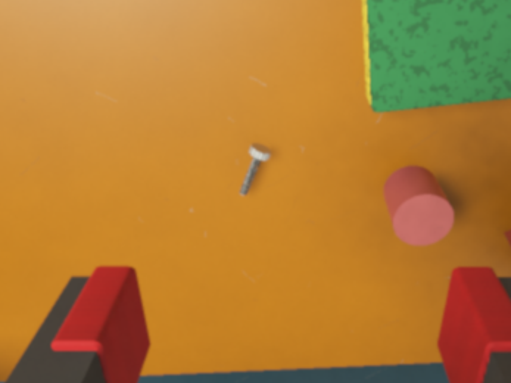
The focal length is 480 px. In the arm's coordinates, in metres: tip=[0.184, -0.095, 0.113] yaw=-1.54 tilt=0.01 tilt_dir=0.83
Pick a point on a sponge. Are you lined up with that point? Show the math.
Sponge: pixel (470, 31)
Spot straight below the gripper: (297, 73)
Error right in the image ≈ 0.078 m
Error up in the image ≈ 0.026 m
Image right, in the arm's axes = (cos(yaw), sin(yaw)) = (cos(-1.54), sin(-1.54)) = (0.031, -1.000)
Image up, in the arm's axes = (-sin(yaw), cos(yaw)) = (1.000, 0.031)
Move = error right × image right + error up × image up = 0.078 × (0.031, -1.000) + 0.026 × (1.000, 0.031) = (0.028, -0.077) m
Goal = tip + move = (0.184, -0.095) + (0.028, -0.077) = (0.212, -0.172) m
Distance to move = √(0.028² + (-0.077)²) = 0.082 m
Lined up (within 0.02 m)? 0.082 ≥ 0.02, so no
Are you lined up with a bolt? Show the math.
Bolt: pixel (254, 167)
Spot straight below the gripper: (297, 73)
Error right in the image ≈ -0.025 m
Error up in the image ≈ -0.051 m
Image right, in the arm's axes = (cos(yaw), sin(yaw)) = (cos(-1.54), sin(-1.54)) = (0.031, -1.000)
Image up, in the arm's axes = (-sin(yaw), cos(yaw)) = (1.000, 0.031)
Move = error right × image right + error up × image up = -0.025 × (0.031, -1.000) + (-0.051) × (1.000, 0.031) = (-0.052, 0.023) m
Goal = tip + move = (0.184, -0.095) + (-0.052, 0.023) = (0.132, -0.072) m
Distance to move = √((-0.052)² + 0.023²) = 0.057 m
Lined up (within 0.02 m)? 0.057 ≥ 0.02, so no
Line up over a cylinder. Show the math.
Cylinder: pixel (417, 206)
Spot straight below the gripper: (297, 73)
Error right in the image ≈ 0.062 m
Error up in the image ≈ -0.061 m
Image right, in the arm's axes = (cos(yaw), sin(yaw)) = (cos(-1.54), sin(-1.54)) = (0.031, -1.000)
Image up, in the arm's axes = (-sin(yaw), cos(yaw)) = (1.000, 0.031)
Move = error right × image right + error up × image up = 0.062 × (0.031, -1.000) + (-0.061) × (1.000, 0.031) = (-0.059, -0.064) m
Goal = tip + move = (0.184, -0.095) + (-0.059, -0.064) = (0.125, -0.159) m
Distance to move = √((-0.059)² + (-0.064)²) = 0.087 m
Lined up before moving (within 0.02 m)? 0.087 ≥ 0.02, so no
